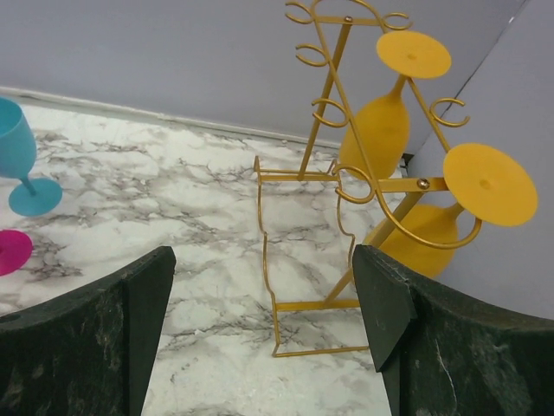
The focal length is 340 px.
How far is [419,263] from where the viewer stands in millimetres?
325

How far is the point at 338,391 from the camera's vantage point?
474mm

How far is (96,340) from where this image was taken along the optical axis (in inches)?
3.29

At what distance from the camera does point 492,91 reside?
0.561 meters

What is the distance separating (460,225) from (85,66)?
74.1 cm

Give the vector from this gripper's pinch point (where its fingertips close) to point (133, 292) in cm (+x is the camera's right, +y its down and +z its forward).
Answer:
(-3.8, 0.7, -4.4)

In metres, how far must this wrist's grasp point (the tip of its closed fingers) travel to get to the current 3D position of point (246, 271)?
0.407

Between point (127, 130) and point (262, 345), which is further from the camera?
point (127, 130)

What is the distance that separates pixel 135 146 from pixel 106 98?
0.451ft

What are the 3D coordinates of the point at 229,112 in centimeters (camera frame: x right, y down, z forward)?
(-10.1, -20.1, 70.4)

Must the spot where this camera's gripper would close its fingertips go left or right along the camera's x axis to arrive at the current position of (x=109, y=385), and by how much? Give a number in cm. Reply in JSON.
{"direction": "left", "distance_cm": 3.8}

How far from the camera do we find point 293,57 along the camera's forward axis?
0.598m

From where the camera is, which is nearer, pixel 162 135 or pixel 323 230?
pixel 323 230

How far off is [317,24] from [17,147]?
0.399 meters

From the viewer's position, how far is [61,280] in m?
0.485

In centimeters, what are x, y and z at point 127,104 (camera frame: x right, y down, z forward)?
(-31.0, -21.5, 69.4)

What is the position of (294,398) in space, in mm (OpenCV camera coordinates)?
(22, 256, 459)

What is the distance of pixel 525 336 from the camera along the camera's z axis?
4.9 cm

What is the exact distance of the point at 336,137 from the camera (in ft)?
2.439

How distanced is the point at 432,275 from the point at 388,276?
10.58 inches

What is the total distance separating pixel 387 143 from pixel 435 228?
0.144 meters

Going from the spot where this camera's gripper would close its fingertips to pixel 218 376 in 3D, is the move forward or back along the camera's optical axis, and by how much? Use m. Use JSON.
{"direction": "forward", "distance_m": 0.307}

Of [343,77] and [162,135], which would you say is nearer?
[343,77]

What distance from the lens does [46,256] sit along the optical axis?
0.499 m

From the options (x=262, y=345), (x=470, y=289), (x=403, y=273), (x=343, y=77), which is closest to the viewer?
(x=403, y=273)

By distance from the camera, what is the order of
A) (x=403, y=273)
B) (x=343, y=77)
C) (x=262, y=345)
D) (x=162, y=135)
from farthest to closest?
(x=162, y=135)
(x=343, y=77)
(x=262, y=345)
(x=403, y=273)

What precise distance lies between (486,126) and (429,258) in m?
0.371
